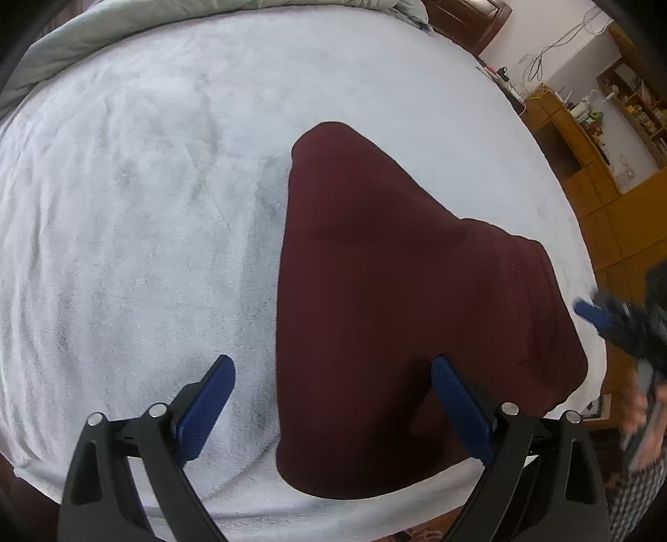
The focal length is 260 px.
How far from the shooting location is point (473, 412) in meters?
0.068

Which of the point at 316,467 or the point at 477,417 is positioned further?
the point at 316,467

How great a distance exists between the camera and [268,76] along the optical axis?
0.249 meters

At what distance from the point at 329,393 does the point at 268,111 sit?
0.268 meters

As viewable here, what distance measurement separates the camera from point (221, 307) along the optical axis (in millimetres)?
145

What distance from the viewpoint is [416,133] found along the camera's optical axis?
30.6 centimetres

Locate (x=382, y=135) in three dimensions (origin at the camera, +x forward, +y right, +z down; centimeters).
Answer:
(27.5, 6.2, -18.4)

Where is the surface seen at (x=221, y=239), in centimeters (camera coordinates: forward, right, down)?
(15.8, -7.3, -3.0)

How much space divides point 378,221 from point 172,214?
139 millimetres

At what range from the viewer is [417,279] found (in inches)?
5.47

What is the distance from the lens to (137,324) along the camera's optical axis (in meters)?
0.122

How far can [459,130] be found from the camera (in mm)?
367

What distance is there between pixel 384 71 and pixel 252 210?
44.5 cm

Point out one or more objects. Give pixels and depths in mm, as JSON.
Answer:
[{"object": "folded maroon pants", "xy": [396, 312], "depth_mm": 130}, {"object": "white fleecy bed cover", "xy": [146, 216], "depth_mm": 143}]

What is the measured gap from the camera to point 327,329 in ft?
0.405

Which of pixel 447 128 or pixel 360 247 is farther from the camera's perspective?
pixel 447 128

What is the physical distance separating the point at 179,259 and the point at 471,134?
523 millimetres

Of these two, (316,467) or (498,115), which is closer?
(316,467)
